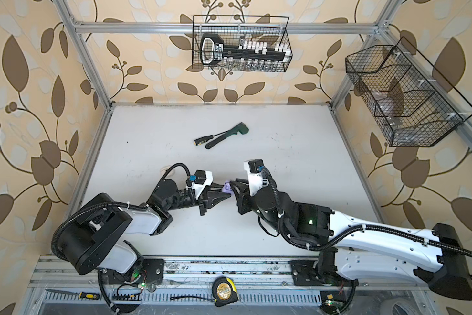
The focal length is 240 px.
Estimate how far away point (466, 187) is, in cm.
64.0
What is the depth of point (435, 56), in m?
0.713
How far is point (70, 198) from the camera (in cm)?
96.1
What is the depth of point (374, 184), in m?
0.980
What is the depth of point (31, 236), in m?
0.751
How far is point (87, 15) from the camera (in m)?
0.918
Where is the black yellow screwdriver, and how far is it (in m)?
(199, 141), 1.058 m
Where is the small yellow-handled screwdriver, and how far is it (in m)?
(93, 296), 0.700 m
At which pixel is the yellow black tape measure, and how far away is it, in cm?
(224, 291), 69.1 cm
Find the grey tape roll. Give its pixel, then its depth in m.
(391, 313), 0.654 m
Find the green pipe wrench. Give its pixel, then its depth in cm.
(240, 128), 110.9 cm
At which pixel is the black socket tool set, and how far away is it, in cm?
(213, 50), 84.8 cm
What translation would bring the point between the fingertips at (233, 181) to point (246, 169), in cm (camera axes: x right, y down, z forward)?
2.4, -5.0, -8.6
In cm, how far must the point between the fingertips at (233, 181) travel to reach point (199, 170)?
12.0
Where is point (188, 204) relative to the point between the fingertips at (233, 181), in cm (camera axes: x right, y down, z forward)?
-13.5, 6.7, -1.4
